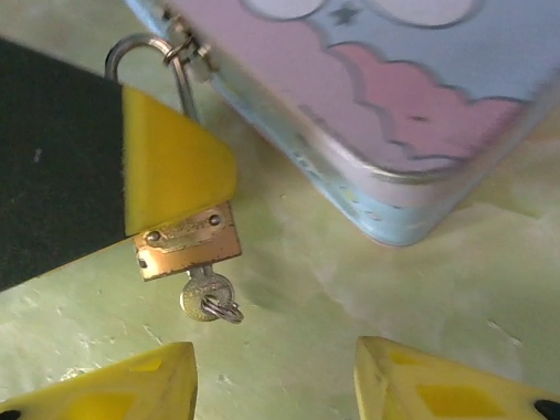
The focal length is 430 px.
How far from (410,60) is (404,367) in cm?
5.7

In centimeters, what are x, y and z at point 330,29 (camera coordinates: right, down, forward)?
(1.1, -3.8, 8.8)

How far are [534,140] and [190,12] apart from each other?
11.9 centimetres

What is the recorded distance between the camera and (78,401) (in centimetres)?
7.1

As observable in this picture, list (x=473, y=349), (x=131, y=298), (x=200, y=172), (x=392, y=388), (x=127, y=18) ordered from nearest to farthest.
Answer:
(x=392, y=388), (x=200, y=172), (x=473, y=349), (x=131, y=298), (x=127, y=18)

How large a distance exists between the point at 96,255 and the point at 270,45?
0.118 m

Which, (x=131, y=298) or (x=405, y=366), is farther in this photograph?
(x=131, y=298)

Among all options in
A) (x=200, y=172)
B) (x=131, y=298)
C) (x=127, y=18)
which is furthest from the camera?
(x=127, y=18)

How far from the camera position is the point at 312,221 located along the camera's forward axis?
155mm

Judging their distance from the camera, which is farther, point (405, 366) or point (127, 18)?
point (127, 18)

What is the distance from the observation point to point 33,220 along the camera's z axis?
9.1cm

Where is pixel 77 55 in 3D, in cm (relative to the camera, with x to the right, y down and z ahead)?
(-9.8, -7.4, 20.1)

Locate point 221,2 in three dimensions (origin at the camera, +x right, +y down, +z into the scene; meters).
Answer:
(-0.013, -0.047, 0.095)

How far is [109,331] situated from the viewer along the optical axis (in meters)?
0.159

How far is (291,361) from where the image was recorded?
143mm

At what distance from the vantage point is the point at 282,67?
0.088m

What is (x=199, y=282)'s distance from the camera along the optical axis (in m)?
0.140

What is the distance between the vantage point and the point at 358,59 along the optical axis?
0.280 feet

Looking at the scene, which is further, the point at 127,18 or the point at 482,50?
the point at 127,18

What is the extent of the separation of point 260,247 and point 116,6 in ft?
0.471

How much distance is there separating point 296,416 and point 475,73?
0.112m

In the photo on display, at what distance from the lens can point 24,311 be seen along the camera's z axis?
168 millimetres
